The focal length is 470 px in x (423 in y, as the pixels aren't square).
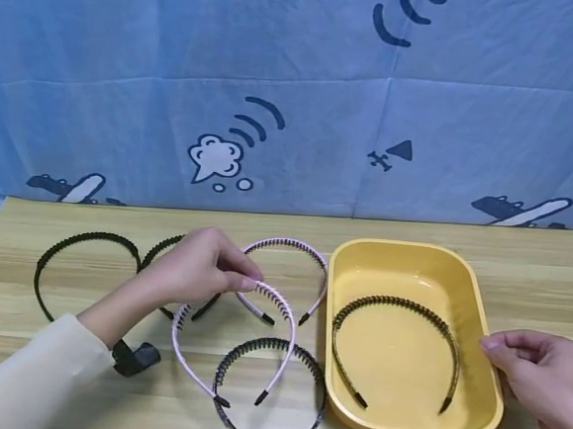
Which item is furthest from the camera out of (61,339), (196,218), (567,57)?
(196,218)

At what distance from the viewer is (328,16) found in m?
0.484

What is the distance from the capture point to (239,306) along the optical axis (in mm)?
590

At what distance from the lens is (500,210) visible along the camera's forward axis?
0.678 m

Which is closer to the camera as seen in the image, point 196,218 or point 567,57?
point 567,57

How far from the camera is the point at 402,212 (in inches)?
27.11

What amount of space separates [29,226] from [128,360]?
1.182 ft

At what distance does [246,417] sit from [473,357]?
0.854 feet

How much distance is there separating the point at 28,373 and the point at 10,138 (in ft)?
1.312

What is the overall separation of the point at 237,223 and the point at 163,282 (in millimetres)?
300

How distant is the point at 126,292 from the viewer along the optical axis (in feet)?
1.312

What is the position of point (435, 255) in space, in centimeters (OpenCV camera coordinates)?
(17.4, 5.5, 58.5)

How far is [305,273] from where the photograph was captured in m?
0.630

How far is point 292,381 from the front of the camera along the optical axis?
53.0cm

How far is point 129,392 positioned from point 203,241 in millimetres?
216

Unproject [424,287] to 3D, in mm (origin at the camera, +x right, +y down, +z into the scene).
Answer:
(163, 99, 592)

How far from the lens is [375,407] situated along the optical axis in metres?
0.509

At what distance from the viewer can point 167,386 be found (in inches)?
20.01

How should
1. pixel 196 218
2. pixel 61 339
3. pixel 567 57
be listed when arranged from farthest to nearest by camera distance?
pixel 196 218, pixel 567 57, pixel 61 339

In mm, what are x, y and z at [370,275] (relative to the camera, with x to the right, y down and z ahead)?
(101, 84, 595)

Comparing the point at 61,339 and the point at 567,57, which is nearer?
the point at 61,339

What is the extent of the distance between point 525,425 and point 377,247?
0.819 ft
